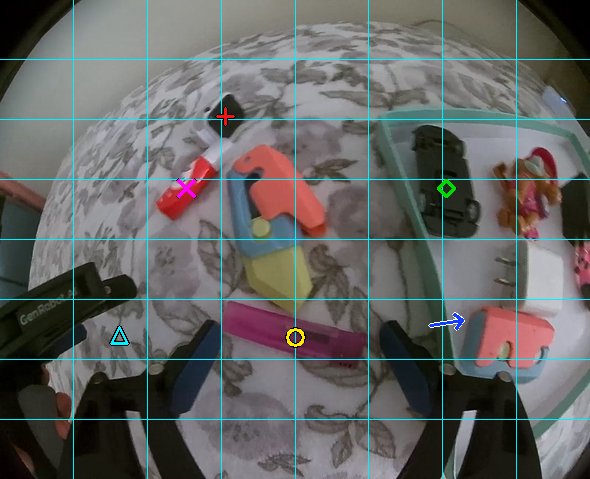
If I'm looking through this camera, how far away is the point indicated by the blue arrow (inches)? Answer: 4.0 inches
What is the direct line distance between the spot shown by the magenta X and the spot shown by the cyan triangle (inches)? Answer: 5.8 inches
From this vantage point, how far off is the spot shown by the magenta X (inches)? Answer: 5.7 inches
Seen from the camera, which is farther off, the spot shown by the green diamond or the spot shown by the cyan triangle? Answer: The spot shown by the cyan triangle
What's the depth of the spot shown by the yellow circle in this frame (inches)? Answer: 4.5 inches
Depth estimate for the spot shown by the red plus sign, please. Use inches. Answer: 6.0 inches
